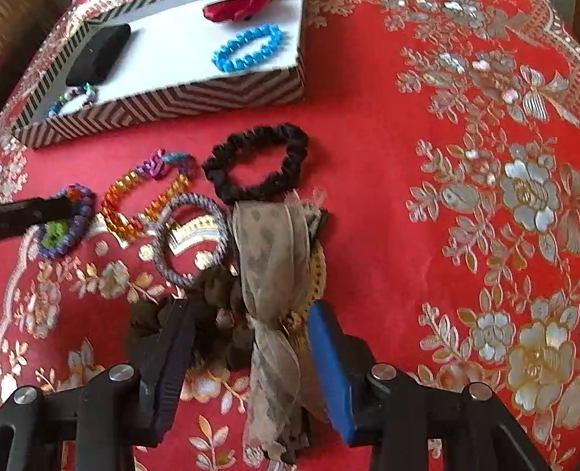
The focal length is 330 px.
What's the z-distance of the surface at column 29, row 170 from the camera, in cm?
Looks like 28.8 cm.
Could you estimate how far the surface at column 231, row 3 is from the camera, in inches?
It's about 10.8 in away.
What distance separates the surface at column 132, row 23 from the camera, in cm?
It's roughly 36.3 cm from the lens.
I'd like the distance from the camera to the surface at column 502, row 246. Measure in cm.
The camera is 16.7 cm from the surface at column 502, row 246.
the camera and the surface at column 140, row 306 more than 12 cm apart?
yes
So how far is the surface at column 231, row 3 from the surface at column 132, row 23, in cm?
19.6 cm
